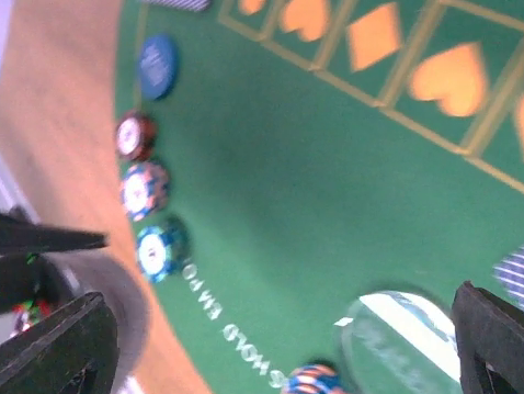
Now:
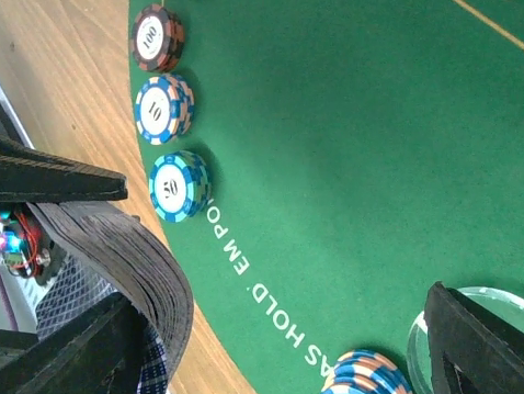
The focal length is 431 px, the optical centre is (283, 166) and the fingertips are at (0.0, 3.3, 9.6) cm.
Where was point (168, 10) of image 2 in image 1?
[142, 112]
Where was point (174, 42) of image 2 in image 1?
[147, 136]
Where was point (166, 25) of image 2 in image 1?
[139, 124]
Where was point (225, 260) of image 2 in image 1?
[200, 309]
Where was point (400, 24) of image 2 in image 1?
[296, 98]
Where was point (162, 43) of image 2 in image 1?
[137, 138]
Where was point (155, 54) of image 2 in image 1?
[133, 148]
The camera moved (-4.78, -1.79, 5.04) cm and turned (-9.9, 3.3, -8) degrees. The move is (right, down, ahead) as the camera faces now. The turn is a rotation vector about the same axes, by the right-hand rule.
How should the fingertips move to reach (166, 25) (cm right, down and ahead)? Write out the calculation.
In image 1: (139, 124)
Lens distortion: small
With the camera's turn undone = (139, 124) rotated by (9.9, -3.3, 8) degrees = (118, 22)
Shift in x = 118 - 166 = -48 px
Pixels from centre = 118 - 283 = -165 px
Depth = (focal length · move right - pixels from centre · move ahead) / shift = (431 · (-4.78) - (-165) · 5.04) / (-48) = (-2060.18 - (-831.6)) / (-48) = -1228.58 / (-48) = 25.6 cm
Right of the camera = (x - centre x) · depth / focal length = (166 - 283) · 25.6 / 431 = -6.9 cm
Down from the camera = (y - centre y) · depth / focal length = (25 - 166) · 25.6 / 431 = -8.4 cm
From the fingertips = (right, down, depth) - fingertips = (-6.9, -8.4, 25.6) - (0.0, 3.3, 9.6) = (-6.9, -11.7, 16.0) cm
If I closed now, would that point be between the fingertips? no
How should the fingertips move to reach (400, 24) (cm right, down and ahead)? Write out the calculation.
In image 1: (296, 98)
Lens distortion: small
With the camera's turn undone = (296, 98) rotated by (9.9, -3.3, 8) degrees = (286, 20)
Shift in x = 286 - 400 = -114 px
Pixels from centre = 286 - 283 = 3 px
Depth = (focal length · move right - pixels from centre · move ahead) / shift = (431 · (-4.78) - 3 · 5.04) / (-114) = (-2060.18 - 15.12) / (-114) = -2075.3 / (-114) = 18.2 cm
Right of the camera = (x - centre x) · depth / focal length = (400 - 283) · 18.2 / 431 = 4.9 cm
Down from the camera = (y - centre y) · depth / focal length = (24 - 166) · 18.2 / 431 = -6.0 cm
From the fingertips = (right, down, depth) - fingertips = (4.9, -6.0, 18.2) - (0.0, 3.3, 9.6) = (4.9, -9.3, 8.6) cm
If I closed now, would that point be between the fingertips? no
